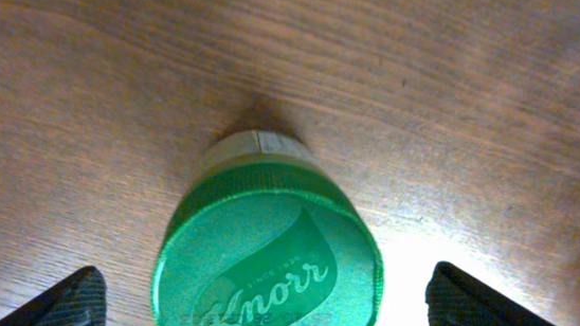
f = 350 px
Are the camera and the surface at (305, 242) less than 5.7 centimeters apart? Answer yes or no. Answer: no
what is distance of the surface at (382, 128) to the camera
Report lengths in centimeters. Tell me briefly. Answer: The scene depth at the surface at (382, 128) is 17.3 centimeters.
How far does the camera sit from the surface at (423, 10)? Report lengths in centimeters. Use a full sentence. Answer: Looking through the camera, the surface at (423, 10) is about 16.0 centimeters away.
